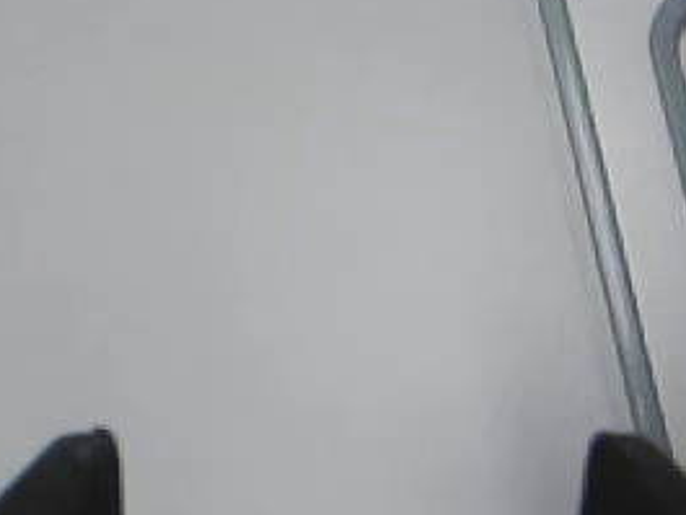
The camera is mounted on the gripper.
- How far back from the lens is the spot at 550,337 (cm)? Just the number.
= 36.6
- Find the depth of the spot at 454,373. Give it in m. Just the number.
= 0.370
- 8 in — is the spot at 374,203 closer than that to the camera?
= no
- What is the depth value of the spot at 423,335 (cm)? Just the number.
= 37.2
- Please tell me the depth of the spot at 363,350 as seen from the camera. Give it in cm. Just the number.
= 37.5
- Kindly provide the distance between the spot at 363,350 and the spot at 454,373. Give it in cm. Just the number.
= 2.7
